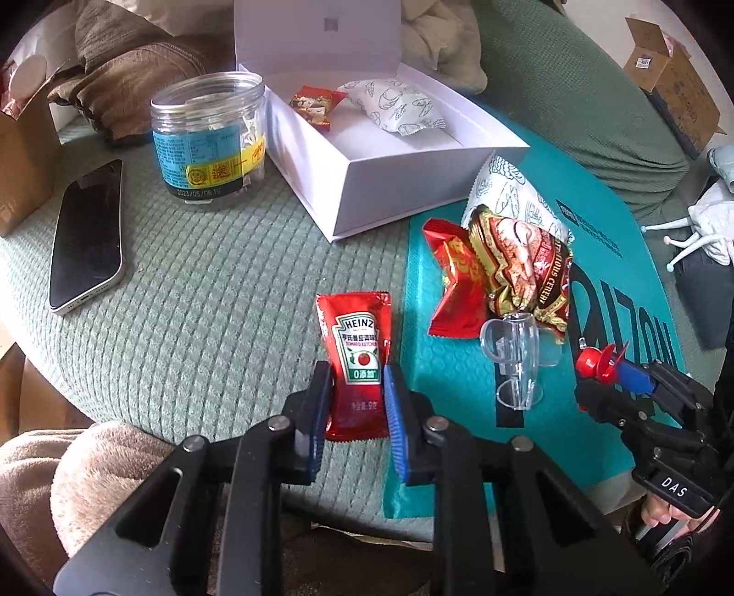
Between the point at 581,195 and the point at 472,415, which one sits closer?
the point at 472,415

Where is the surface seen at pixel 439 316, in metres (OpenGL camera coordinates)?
(0.042, -0.012, -0.144)

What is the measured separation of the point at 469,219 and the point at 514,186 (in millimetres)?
51

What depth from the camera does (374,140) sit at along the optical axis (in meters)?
0.245

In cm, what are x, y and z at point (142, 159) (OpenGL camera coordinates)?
(-19.7, 12.3, -17.9)

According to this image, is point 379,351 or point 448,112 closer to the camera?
point 379,351

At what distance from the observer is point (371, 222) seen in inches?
7.15

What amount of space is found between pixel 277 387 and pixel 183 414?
52mm

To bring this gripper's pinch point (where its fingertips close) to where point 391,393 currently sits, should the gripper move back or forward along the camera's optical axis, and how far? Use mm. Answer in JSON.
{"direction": "back", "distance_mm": 33}

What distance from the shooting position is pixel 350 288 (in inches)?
6.52

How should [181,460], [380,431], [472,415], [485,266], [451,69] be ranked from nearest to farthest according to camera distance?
[181,460] → [380,431] → [472,415] → [485,266] → [451,69]

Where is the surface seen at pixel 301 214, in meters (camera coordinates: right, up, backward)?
(-0.038, 0.054, -0.184)

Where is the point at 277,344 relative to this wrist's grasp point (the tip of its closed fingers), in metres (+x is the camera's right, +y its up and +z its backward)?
(-0.041, 0.009, -0.009)

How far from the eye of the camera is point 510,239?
15.3cm

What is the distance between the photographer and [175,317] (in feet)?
0.427

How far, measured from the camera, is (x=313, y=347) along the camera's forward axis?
0.469ft

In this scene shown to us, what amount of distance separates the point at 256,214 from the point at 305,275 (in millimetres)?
58

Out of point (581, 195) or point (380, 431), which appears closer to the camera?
point (380, 431)

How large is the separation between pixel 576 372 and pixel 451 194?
18.4 centimetres

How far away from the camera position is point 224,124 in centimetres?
12.4

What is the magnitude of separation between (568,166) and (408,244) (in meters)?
0.533

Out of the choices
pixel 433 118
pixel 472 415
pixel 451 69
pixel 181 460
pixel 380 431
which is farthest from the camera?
pixel 451 69

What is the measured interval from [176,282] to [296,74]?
0.874ft

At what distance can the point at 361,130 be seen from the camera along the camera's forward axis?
0.251m

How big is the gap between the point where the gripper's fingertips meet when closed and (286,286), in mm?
62

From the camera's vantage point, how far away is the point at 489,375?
0.154 meters

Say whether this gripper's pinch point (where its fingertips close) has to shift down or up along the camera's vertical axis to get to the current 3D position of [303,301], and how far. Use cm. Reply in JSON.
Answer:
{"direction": "up", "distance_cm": 3.1}
